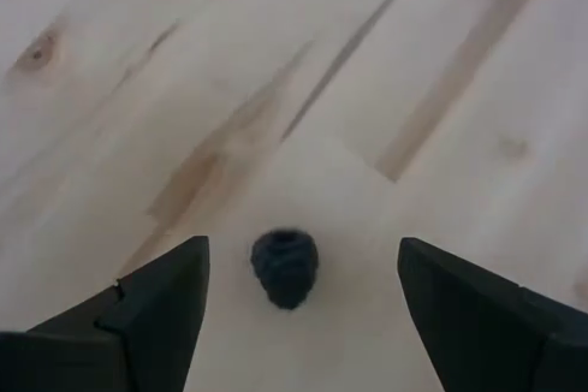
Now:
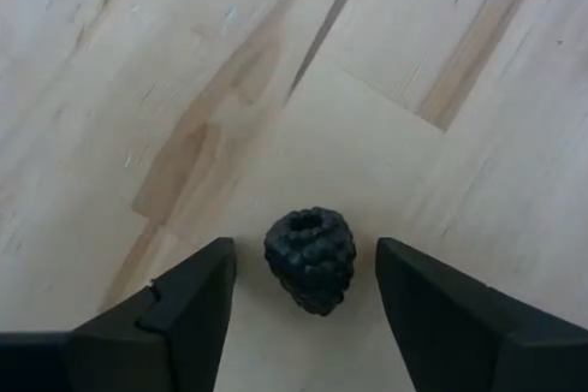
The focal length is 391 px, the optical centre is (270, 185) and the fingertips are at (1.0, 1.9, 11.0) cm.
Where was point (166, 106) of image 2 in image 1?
[187, 136]
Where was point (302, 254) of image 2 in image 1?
[281, 260]
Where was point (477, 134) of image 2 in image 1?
[418, 189]
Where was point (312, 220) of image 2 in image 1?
[290, 236]
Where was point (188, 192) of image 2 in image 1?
[195, 205]
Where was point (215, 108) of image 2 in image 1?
[227, 141]
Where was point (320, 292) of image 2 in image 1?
[290, 291]
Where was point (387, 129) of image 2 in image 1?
[352, 176]
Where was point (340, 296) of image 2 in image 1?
[304, 296]
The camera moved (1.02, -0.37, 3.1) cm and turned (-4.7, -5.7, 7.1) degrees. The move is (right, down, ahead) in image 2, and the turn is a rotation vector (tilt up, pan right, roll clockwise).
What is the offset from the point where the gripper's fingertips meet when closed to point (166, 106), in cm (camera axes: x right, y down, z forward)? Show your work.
Same point in image 1: (187, 136)
Lens distortion: small
With the camera's turn undone = (187, 136) rotated by (4.7, 5.7, -7.1) degrees = (219, 112)
Shift in x = 219 - 166 = 53 px
Pixels from centre = 219 - 270 = -51 px
Depth = (focal length · move right - pixels from centre · move ahead) / shift = (391 · 1.02 - (-51) · 3.1) / 53 = (398.82 - (-158.1)) / 53 = 556.92 / 53 = 10.5 cm
Right of the camera = (x - centre x) · depth / focal length = (166 - 270) · 10.5 / 391 = -2.8 cm
Down from the camera = (y - centre y) · depth / focal length = (106 - 185) · 10.5 / 391 = -2.1 cm
From the fingertips = (right, down, depth) - fingertips = (-2.8, -2.1, 10.5) - (1.0, 1.9, 11.0) = (-3.8, -4.0, -0.5) cm
Between the fingers? no
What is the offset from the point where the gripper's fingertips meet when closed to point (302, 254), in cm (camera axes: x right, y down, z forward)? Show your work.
Same point in image 1: (281, 260)
Lens distortion: small
With the camera's turn undone = (281, 260) rotated by (4.7, 5.7, -7.1) degrees = (327, 223)
Shift in y = 223 - 254 = -31 px
Pixels from centre = 223 - 185 = 38 px
Depth = (focal length · move down - pixels from centre · move ahead) / shift = (391 · (-0.37) - 38 · 3.1) / (-31) = (-144.67 - 117.8) / (-31) = -262.47 / (-31) = 8.5 cm
Right of the camera = (x - centre x) · depth / focal length = (302 - 270) · 8.5 / 391 = 0.7 cm
Down from the camera = (y - centre y) · depth / focal length = (254 - 185) · 8.5 / 391 = 1.5 cm
From the fingertips = (right, down, depth) - fingertips = (0.7, 1.5, 8.5) - (1.0, 1.9, 11.0) = (-0.3, -0.4, -2.5) cm
Between the fingers? maybe
